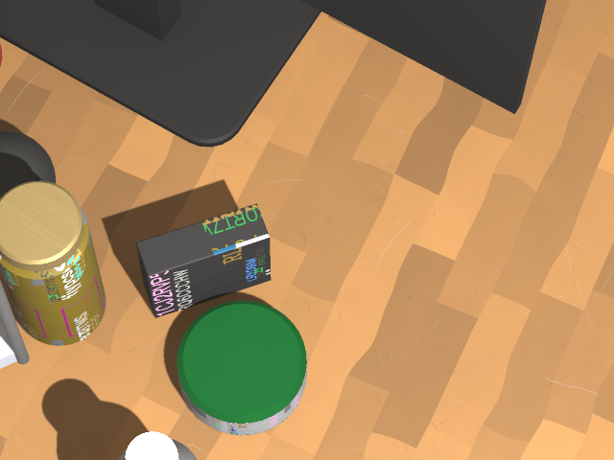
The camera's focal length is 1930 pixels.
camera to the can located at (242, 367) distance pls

4.1 ft

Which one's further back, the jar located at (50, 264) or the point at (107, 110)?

the point at (107, 110)

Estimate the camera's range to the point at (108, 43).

4.5 ft

